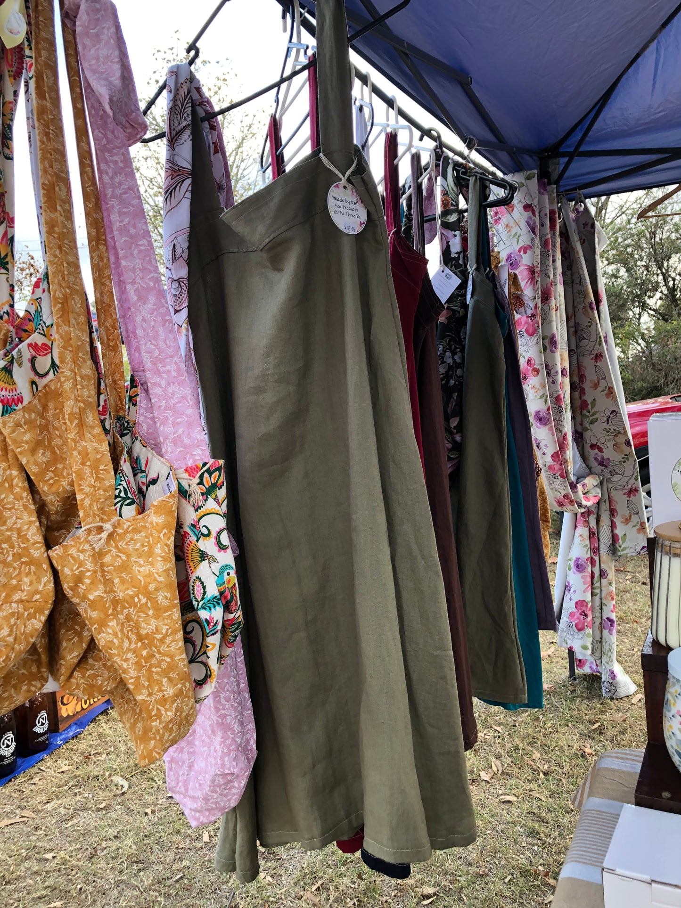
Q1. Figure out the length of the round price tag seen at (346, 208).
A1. Approximately 0.062 metres

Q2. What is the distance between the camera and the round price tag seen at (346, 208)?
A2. Approximately 0.848 metres

